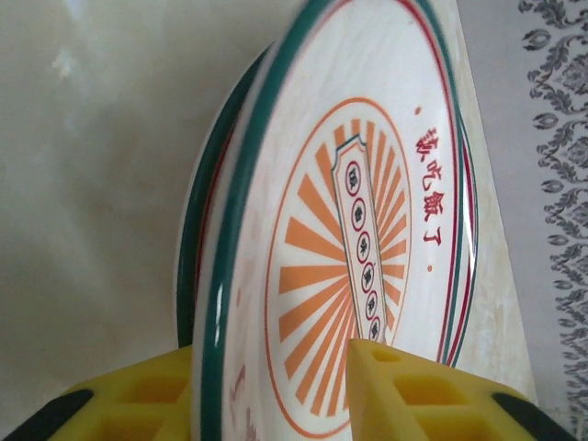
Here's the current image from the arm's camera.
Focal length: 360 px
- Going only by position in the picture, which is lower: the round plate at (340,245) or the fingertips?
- the fingertips
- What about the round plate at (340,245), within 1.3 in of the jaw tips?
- no
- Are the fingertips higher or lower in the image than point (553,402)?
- higher
